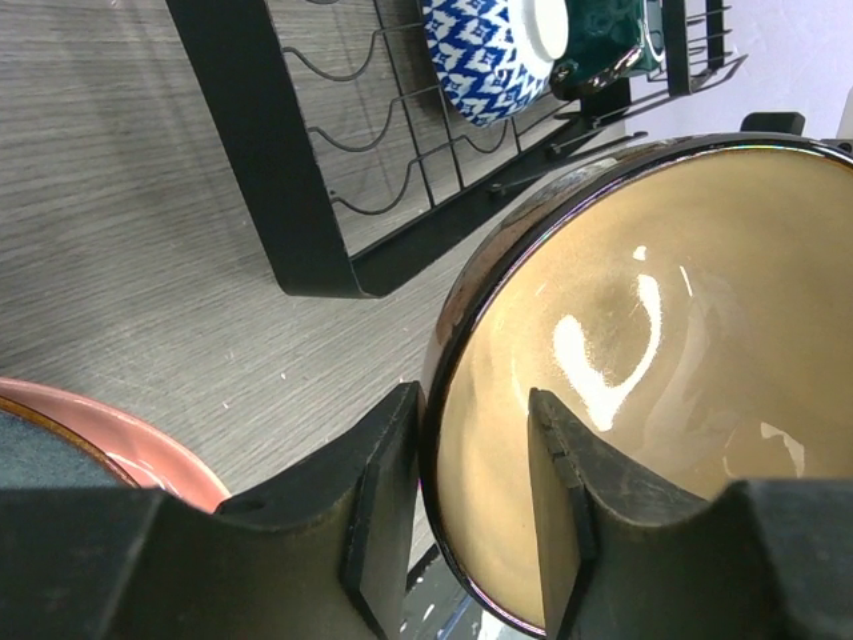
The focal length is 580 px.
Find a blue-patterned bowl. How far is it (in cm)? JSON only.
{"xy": [496, 39], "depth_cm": 33.5}
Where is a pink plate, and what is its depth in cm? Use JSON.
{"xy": [163, 466], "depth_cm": 18.5}
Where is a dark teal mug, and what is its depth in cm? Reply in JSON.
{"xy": [613, 50], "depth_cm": 43.7}
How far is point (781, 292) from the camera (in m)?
0.16
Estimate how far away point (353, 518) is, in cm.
6.3
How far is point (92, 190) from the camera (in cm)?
21.4
